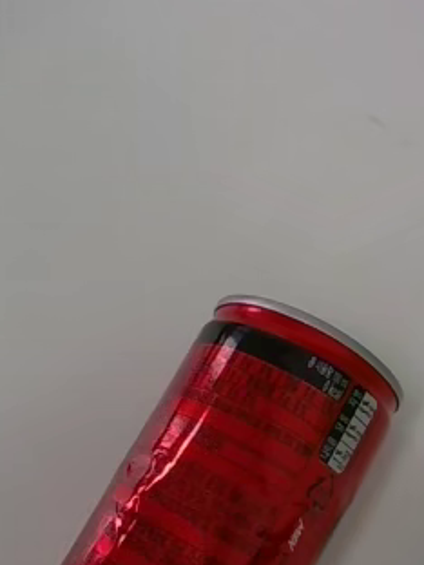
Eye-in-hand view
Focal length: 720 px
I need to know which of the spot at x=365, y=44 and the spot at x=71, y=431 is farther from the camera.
the spot at x=365, y=44
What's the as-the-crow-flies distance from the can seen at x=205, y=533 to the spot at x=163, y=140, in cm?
approximately 14.8 centimeters
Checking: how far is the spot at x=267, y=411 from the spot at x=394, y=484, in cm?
approximately 5.9 centimeters
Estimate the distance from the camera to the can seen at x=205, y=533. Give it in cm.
approximately 14.0 centimeters
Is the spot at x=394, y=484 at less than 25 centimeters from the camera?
yep
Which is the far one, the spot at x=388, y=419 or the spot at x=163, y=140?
the spot at x=163, y=140
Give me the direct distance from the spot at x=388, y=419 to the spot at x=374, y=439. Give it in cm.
approximately 0.7 centimeters
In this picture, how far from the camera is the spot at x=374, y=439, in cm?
approximately 16.1 centimeters
